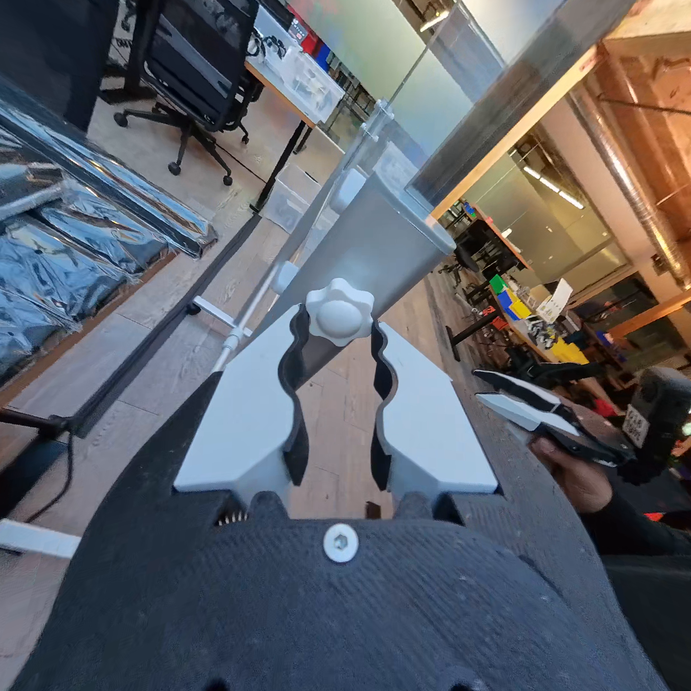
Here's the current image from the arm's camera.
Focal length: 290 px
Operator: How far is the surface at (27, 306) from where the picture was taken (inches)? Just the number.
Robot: 10
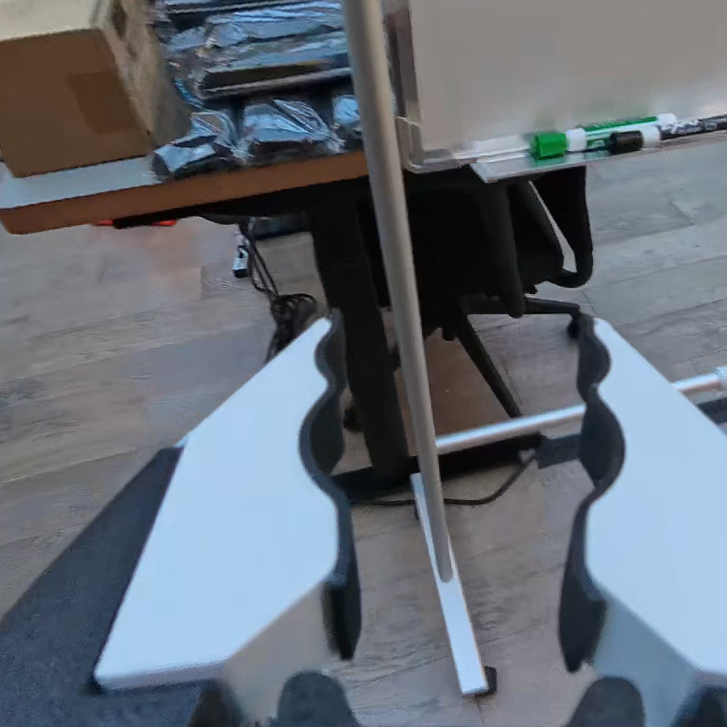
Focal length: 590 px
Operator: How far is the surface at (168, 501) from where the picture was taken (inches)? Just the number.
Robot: 3
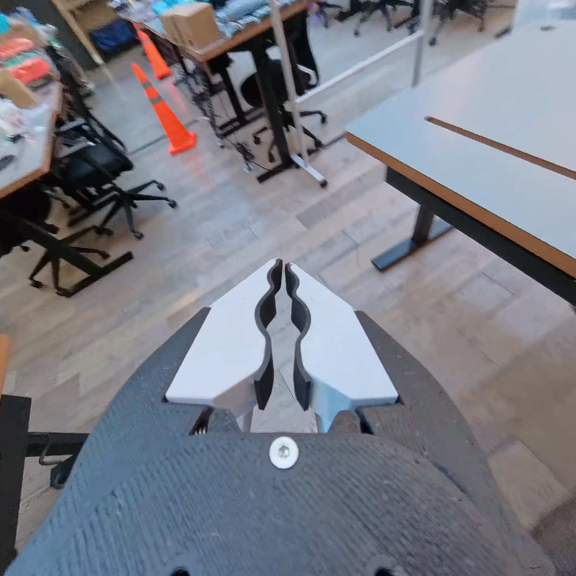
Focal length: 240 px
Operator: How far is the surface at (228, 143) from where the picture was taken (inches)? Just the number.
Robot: 98
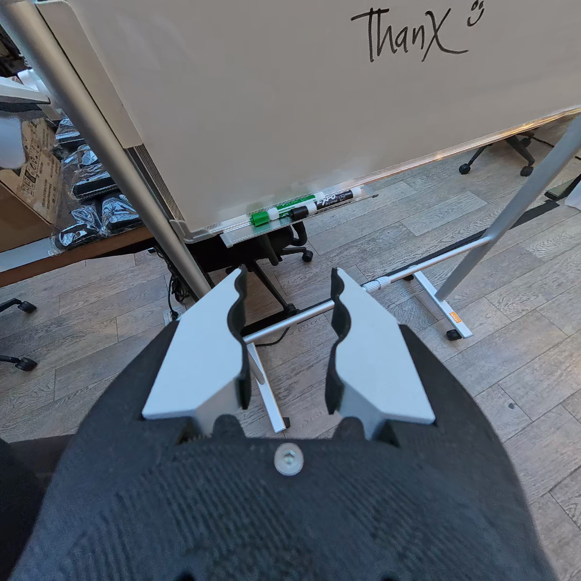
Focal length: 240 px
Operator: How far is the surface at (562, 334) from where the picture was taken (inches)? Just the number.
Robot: 45
